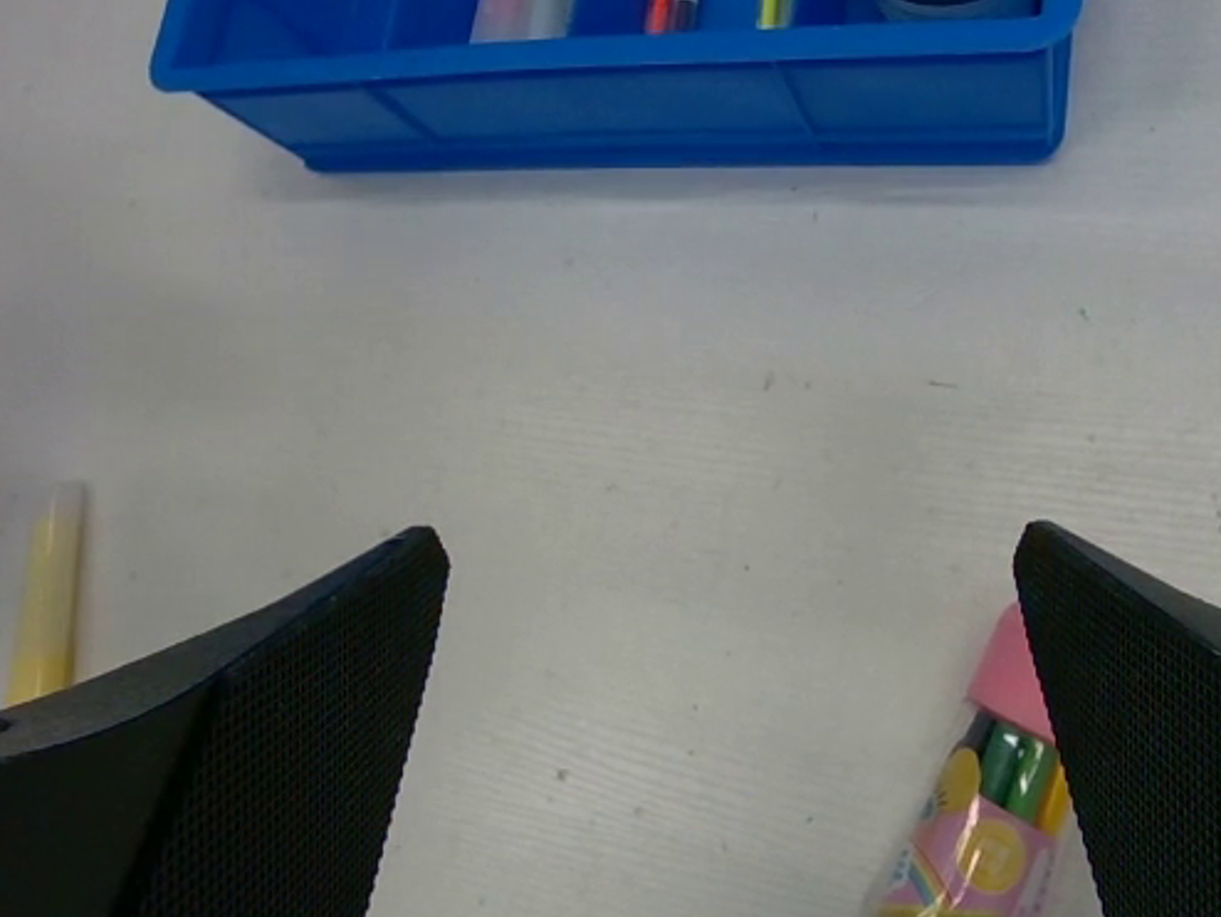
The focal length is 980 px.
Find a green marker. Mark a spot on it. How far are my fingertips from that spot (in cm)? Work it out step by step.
Where the fingertips would meet: at (729, 527), depth ≈ 14.9 cm
Green marker: at (1034, 772), depth ≈ 26.5 cm
Ahead = object depth - fingertip depth = 26.5 - 14.9 = 11.6 cm
Right of the fingertips ≈ 8.2 cm
Down from the fingertips ≈ 8.1 cm
Straight-line distance = √(ahead² + right² + down²) = √(11.6² + 8.2² + 8.1²) = 16.4 cm
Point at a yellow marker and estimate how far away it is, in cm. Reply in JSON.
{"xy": [40, 666], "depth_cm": 41.8}
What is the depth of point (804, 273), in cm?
36.2
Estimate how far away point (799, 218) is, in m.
0.368
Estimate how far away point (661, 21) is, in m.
0.392
